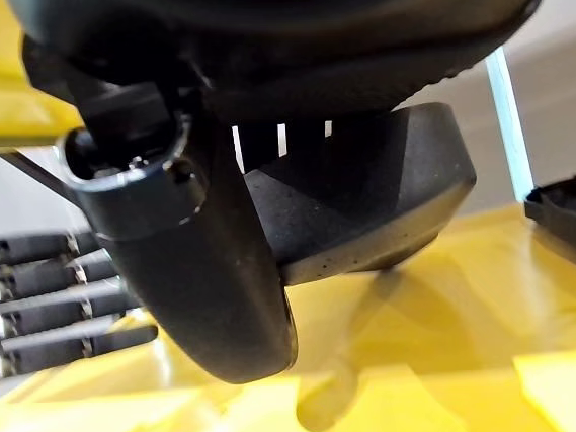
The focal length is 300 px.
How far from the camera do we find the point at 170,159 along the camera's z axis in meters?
0.054

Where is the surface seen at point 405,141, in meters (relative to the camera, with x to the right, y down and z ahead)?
(0.028, -0.018, 0.076)

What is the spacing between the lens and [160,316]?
0.069m

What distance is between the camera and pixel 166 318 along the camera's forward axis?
0.229ft

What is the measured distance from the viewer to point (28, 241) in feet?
0.570

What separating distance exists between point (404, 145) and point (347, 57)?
0.101 feet

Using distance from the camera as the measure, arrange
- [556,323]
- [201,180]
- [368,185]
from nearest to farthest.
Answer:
[201,180]
[368,185]
[556,323]

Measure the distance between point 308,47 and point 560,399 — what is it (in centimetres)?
17.9

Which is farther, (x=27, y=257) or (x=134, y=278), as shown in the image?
(x=27, y=257)

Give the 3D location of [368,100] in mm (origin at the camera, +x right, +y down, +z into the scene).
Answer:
(17, -24, 65)

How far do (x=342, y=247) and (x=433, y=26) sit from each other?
0.049 m

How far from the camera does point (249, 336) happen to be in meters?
0.079

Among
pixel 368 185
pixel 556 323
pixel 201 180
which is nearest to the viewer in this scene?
pixel 201 180

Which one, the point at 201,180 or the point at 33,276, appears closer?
the point at 201,180

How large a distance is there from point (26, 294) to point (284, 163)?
0.588ft

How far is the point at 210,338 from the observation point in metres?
0.076

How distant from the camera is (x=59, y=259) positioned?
17.9cm

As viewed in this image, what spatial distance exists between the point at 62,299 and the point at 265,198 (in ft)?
0.550

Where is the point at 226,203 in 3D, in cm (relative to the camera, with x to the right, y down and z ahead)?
(-1.3, -0.2, 6.3)

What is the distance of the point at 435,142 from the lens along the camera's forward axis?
0.077m

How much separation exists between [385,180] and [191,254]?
0.161ft

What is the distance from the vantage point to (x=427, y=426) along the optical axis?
0.441 feet

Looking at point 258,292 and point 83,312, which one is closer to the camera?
point 258,292
